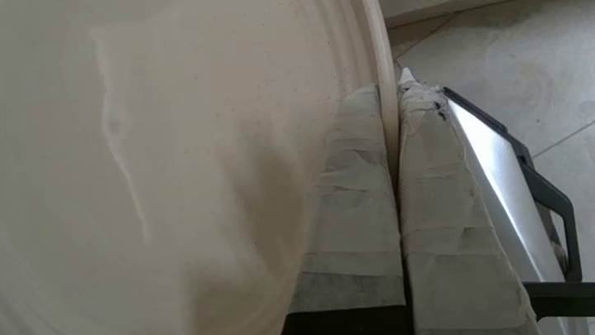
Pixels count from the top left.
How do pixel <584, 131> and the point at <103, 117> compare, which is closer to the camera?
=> The nearer one is the point at <103, 117>.
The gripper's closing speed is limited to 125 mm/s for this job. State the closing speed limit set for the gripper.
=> 125 mm/s
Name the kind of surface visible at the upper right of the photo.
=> Pale tiles with visible joints
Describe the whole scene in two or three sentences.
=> A gripper with two tape-wrapped fingers is positioned around the rim of a large, round, cream-coloured object. A pale tiled surface shows at the right, along with a shiny silver part that has black edging. Soft shadows fall across the cream surface.
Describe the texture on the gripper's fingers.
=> They are wrapped in overlapping bands of pale, wrinkled tape.
